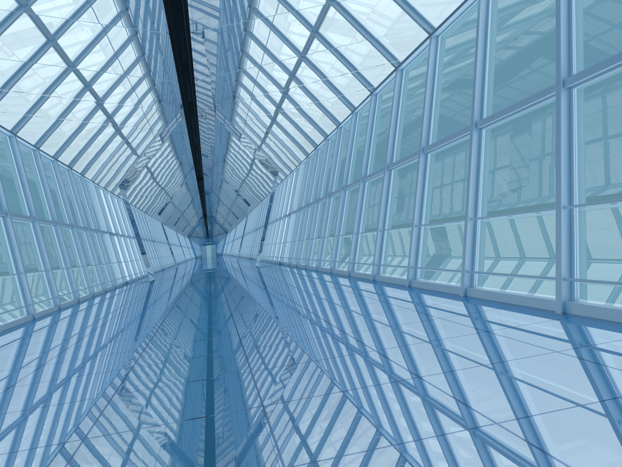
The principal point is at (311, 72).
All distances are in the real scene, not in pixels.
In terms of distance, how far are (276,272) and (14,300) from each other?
1403 centimetres

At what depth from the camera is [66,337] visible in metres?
7.25

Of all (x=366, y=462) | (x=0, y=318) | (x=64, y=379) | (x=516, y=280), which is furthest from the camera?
(x=516, y=280)

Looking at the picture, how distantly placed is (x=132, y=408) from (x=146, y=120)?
810 centimetres

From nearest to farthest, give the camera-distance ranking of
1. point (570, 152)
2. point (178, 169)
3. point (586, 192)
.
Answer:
point (570, 152) → point (178, 169) → point (586, 192)

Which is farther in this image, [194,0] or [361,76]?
[361,76]

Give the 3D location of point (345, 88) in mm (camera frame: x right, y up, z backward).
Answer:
(822, -369, -12319)

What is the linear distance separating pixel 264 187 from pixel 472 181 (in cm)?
2541

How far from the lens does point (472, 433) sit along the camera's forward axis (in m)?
2.34

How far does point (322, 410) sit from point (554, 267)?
40451 millimetres

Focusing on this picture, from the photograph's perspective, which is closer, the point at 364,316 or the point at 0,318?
the point at 364,316

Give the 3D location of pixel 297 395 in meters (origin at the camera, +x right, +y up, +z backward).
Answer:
(-0.09, -2.02, -3.23)

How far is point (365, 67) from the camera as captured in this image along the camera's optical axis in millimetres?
11039

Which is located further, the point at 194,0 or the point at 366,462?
the point at 194,0

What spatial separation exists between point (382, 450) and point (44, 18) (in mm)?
5876

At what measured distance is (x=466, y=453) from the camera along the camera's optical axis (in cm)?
214

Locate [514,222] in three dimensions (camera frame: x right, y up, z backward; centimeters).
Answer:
(1432, -1052, -3615)

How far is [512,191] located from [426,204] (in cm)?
1046

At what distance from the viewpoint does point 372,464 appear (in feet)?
7.04

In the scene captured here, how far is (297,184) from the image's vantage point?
2469 cm

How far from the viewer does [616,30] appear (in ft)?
160

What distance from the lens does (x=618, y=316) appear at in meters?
4.19

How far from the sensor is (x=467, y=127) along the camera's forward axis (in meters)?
7.76
